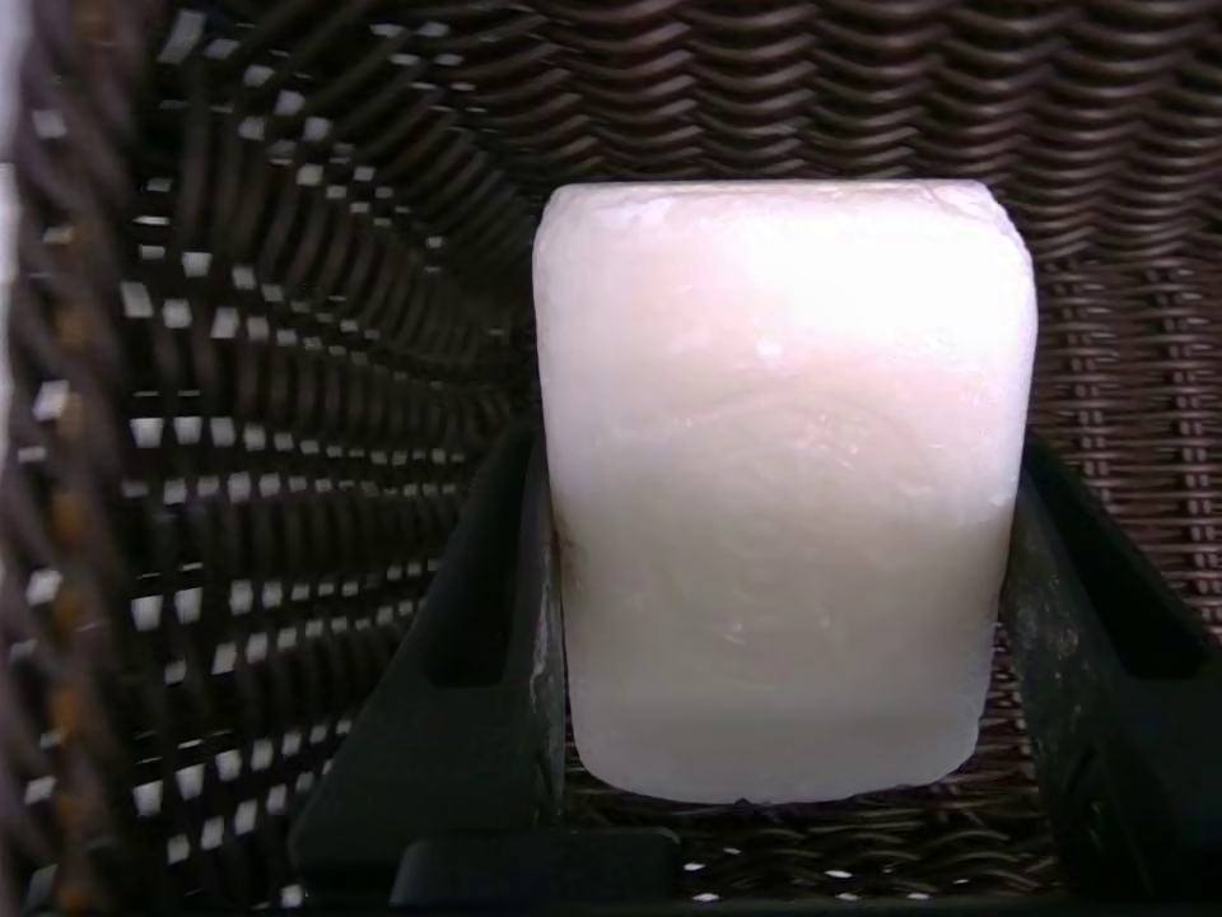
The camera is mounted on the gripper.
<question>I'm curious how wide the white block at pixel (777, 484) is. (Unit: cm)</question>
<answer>Approx. 6.1cm</answer>
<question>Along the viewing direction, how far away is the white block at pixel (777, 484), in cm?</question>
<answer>Approx. 10.4cm</answer>
